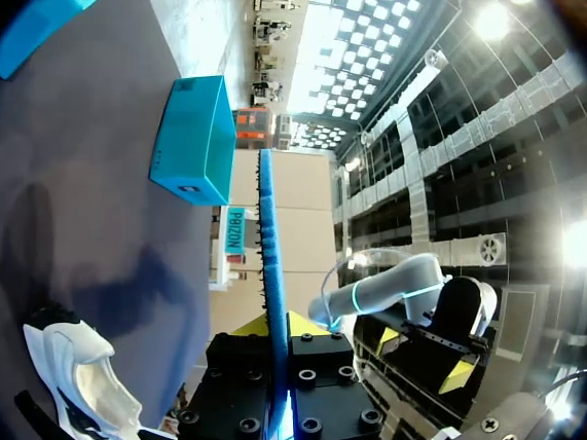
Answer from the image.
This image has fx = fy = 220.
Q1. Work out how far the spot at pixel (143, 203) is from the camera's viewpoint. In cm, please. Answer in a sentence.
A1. The spot at pixel (143, 203) has a depth from the camera of 39.6 cm.

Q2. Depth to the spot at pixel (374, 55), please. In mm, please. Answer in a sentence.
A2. Measured from the camera, the spot at pixel (374, 55) is 4804 mm away.

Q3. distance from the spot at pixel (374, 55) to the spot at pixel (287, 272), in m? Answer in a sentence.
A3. The 3D distance between the spot at pixel (374, 55) and the spot at pixel (287, 272) comes to 6.590 m.

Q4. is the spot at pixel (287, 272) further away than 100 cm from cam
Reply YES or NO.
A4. YES

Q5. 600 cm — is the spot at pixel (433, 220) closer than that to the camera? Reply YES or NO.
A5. YES

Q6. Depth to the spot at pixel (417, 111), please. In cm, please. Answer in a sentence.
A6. The estimated depth of the spot at pixel (417, 111) from the camera is 470.9 cm.

